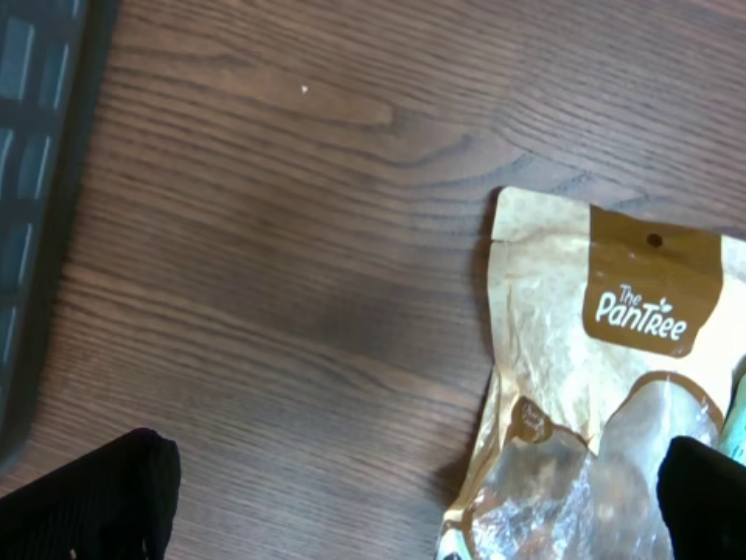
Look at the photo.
To line up with the brown snack pouch, the gripper must shift right.
Moving straight along its axis, the tool tip reaches the level of the brown snack pouch after 5.1 inches.
